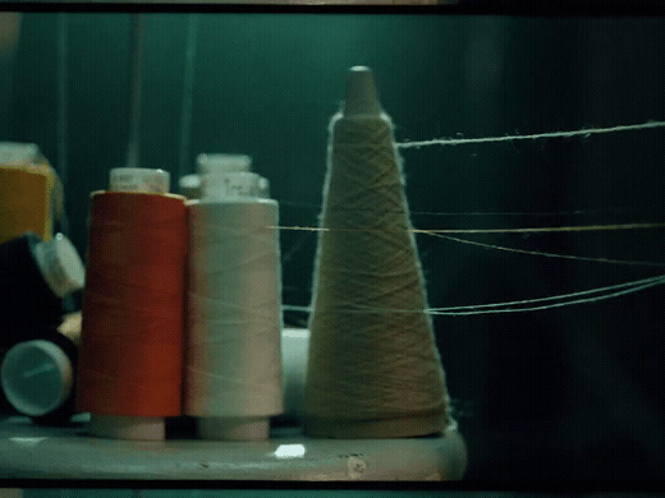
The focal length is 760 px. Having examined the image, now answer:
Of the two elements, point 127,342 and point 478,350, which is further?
point 478,350

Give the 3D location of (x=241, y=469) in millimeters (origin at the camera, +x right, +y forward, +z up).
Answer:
(-51, 427, -124)

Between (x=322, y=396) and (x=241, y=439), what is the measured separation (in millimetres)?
61

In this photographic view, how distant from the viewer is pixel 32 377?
0.51 meters

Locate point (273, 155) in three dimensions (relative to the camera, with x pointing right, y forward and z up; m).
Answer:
(-0.05, 0.61, 0.08)

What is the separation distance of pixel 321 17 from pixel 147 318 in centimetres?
23

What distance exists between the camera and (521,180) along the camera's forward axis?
491 mm

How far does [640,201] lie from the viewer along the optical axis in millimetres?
493

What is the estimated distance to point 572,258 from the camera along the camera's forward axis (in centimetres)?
48

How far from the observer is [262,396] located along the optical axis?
474 millimetres

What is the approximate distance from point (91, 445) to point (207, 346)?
9 centimetres

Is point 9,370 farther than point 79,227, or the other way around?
point 79,227

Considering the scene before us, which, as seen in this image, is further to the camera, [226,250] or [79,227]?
[79,227]

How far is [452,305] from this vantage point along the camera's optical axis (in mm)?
531

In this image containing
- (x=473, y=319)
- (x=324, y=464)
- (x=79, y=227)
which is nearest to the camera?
(x=324, y=464)

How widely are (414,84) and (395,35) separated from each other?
0.04m

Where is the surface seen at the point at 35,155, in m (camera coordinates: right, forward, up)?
(-0.26, 0.66, 0.08)

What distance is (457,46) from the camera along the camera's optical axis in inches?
23.9

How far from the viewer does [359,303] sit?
0.49 m

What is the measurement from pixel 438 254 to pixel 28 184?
0.35 meters

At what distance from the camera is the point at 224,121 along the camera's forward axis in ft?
2.16

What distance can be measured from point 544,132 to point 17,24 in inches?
21.4

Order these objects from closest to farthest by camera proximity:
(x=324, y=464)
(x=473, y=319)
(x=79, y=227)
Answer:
(x=324, y=464)
(x=473, y=319)
(x=79, y=227)
